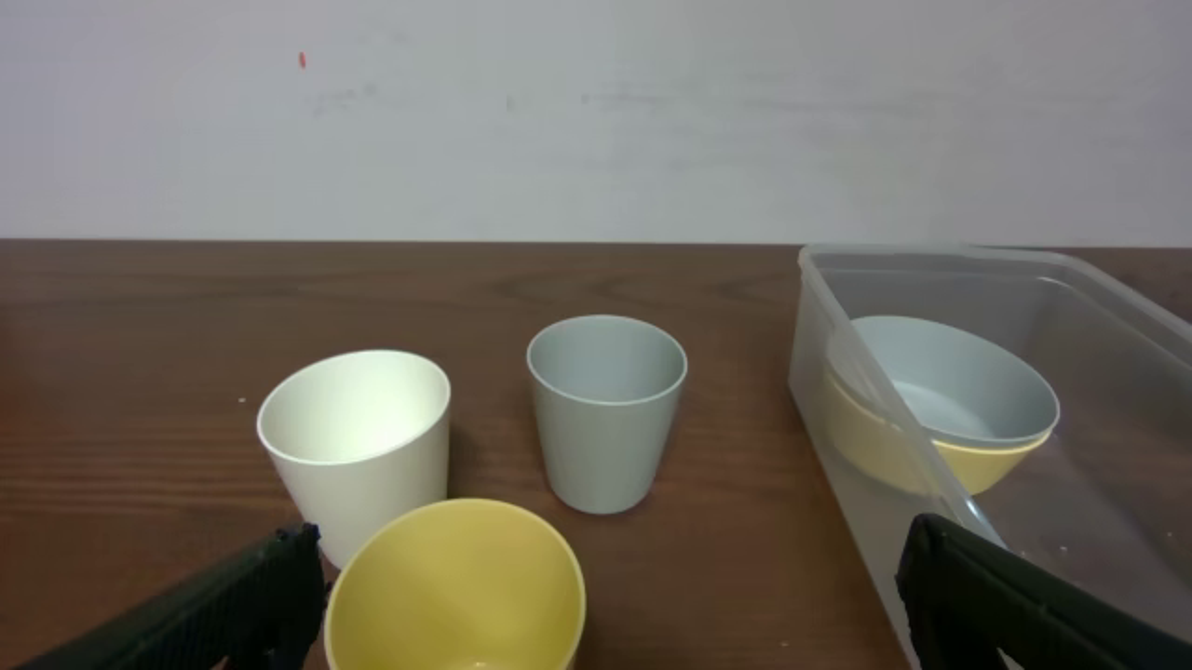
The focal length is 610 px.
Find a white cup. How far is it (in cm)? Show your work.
Pixel: (606, 361)
Edge pixels: (600, 316), (630, 507)
Apparent size = sqrt((630 - 600)^2 + (507 - 316)^2) = 193 px
Physical size: about 10.0 cm
Distance = focal length * physical size / apparent size = 610 * 10.0 / 193 = 31.6 cm
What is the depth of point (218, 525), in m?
0.30
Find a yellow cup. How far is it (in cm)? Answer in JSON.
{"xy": [457, 594], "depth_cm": 22.6}
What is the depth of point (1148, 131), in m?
0.56
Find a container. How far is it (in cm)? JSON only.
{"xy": [1086, 510], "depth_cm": 32.8}
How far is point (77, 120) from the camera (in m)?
0.52
